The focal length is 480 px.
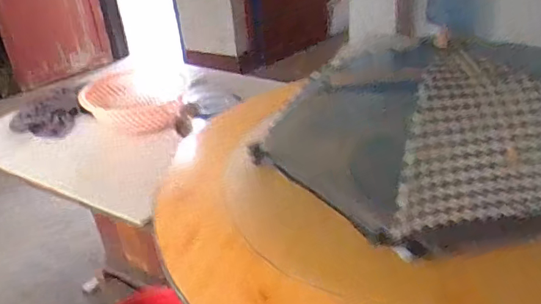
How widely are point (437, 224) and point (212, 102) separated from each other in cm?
88.6

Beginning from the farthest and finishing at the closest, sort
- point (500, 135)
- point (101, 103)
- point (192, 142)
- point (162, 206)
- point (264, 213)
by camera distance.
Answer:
point (101, 103) → point (192, 142) → point (162, 206) → point (264, 213) → point (500, 135)

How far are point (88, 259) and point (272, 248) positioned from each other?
136.3 centimetres

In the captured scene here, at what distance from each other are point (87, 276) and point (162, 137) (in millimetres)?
770

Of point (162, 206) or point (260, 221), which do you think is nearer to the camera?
point (260, 221)

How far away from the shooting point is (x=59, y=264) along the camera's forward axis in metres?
1.973

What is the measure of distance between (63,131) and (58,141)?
0.066 metres

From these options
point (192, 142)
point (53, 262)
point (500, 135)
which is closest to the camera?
point (500, 135)

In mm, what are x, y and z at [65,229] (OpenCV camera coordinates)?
(-881, 334, 2059)

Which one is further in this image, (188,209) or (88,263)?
(88,263)

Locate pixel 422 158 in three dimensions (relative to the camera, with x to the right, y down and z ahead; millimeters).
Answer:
(240, 10, 755)

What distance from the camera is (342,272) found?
0.770 meters

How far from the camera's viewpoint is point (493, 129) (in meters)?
0.778

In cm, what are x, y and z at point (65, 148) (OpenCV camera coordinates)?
(-62.8, -1.2, 147.1)

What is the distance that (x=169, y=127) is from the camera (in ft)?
4.823

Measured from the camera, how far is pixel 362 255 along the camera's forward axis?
0.762 meters

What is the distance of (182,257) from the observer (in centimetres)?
80.6

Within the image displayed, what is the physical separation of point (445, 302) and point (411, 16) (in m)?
2.218

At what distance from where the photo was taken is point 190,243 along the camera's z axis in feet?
2.715

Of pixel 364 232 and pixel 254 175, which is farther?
pixel 254 175

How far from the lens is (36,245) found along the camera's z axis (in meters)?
2.070

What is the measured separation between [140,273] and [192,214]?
0.917m

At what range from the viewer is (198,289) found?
76.3 cm
